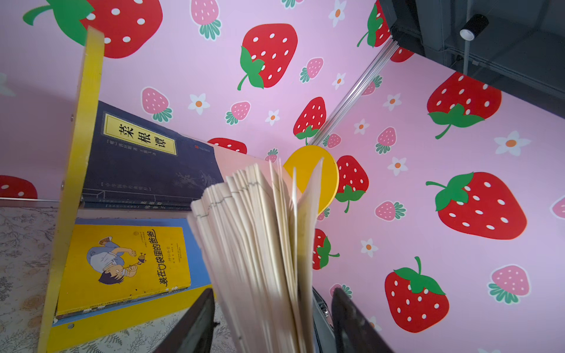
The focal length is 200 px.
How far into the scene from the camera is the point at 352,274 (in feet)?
2.54

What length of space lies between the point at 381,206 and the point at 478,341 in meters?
0.41

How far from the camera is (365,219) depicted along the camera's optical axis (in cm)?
76.3

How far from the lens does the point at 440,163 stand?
2.034 feet

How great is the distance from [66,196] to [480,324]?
0.90 m

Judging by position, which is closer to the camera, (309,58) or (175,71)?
(175,71)

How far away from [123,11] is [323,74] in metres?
0.59

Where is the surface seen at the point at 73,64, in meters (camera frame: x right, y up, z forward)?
(-0.422, 0.239, 0.415)

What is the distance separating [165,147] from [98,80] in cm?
12.9

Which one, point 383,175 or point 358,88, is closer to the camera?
point 383,175

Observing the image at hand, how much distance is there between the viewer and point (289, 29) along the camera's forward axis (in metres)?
0.57

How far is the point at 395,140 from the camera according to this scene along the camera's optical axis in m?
0.72

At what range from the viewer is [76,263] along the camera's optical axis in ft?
1.13

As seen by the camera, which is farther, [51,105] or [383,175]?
[383,175]

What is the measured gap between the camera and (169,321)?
0.53 m

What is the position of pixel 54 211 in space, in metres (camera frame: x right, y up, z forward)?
(-0.608, -0.066, 0.544)

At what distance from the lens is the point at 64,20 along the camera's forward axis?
1.218 feet
